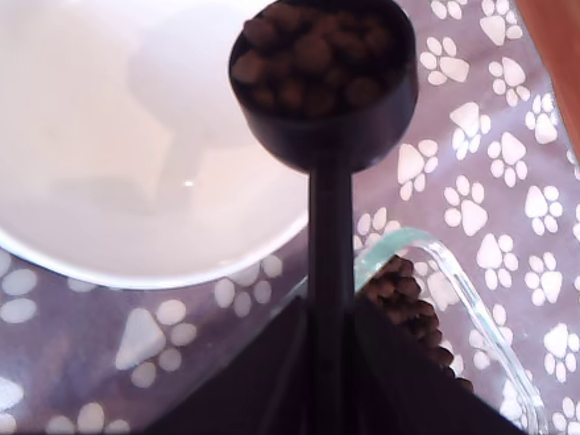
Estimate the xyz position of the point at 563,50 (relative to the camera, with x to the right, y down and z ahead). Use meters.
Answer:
(0.182, -0.111, 0.386)

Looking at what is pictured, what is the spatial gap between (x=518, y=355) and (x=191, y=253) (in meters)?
0.229

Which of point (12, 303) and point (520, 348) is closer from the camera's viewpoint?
point (12, 303)

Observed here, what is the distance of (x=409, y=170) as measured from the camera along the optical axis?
0.305m

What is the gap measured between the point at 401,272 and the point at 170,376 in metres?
0.100

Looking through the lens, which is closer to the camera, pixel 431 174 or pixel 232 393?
pixel 232 393

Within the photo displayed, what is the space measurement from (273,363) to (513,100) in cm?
29.3

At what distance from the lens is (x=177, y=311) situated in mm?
240

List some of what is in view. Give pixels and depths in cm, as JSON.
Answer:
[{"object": "bowl", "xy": [50, 69], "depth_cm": 19.4}, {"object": "black spoon", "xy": [324, 69], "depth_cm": 13.7}]

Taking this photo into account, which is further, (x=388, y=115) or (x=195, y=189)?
(x=195, y=189)

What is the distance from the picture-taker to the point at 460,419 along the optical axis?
0.082 metres

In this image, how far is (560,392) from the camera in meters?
0.348

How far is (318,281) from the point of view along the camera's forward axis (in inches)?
4.66

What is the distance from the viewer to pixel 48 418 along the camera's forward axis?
21.8 cm

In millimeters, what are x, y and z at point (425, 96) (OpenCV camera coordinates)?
(73, -65, 316)

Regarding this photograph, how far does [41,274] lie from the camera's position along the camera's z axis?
22.2 centimetres

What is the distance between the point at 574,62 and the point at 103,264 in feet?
1.133

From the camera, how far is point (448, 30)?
0.331 metres
